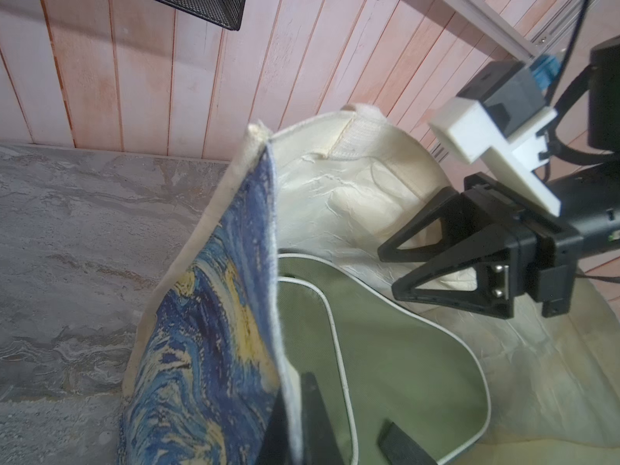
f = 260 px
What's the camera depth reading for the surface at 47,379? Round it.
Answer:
24 centimeters
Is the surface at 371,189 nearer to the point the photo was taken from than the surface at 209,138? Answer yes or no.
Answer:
yes
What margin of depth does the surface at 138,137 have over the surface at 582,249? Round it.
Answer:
28 centimeters
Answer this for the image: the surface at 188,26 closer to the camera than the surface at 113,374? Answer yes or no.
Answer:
no
